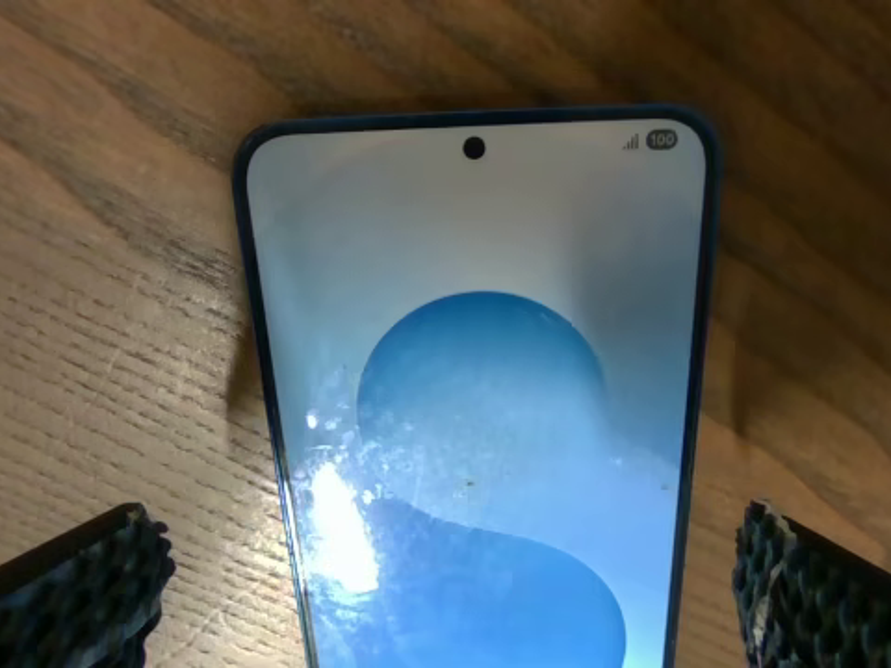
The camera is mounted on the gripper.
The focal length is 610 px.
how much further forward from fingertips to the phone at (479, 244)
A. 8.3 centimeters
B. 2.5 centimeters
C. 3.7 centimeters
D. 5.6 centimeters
B
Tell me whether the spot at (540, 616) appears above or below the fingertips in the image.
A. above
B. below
B
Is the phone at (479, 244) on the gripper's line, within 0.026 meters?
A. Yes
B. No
B
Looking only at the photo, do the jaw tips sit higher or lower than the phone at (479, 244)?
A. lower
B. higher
A
